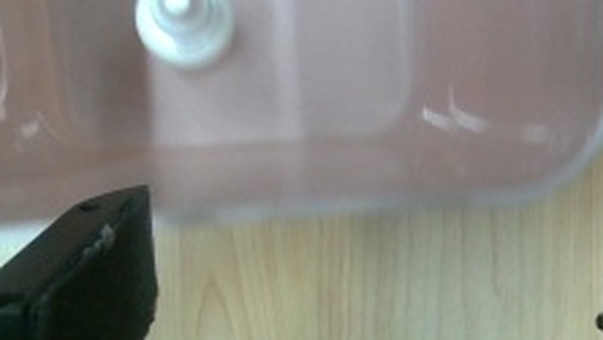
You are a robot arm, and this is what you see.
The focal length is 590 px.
From where this photo was taken, how far away is pixel (381, 314)?
Answer:
26.2 cm.
What's the camera depth reading for pixel (63, 248)?
Answer:
7.5 cm.
Tell me the distance from the viewpoint to pixel (183, 178).
Answer:
23.6 cm.
What's the depth of pixel (574, 286) in this frame?
Answer:
27.2 cm.
What's the distance from my viewpoint to pixel (397, 9)?
Answer:
24.4 cm.
How far does pixel (588, 232) lie from the point of view of this shot?
Answer:
26.9 cm.
If I'm looking through this camera, how far away is pixel (444, 55)?
Answer:
24.1 cm.
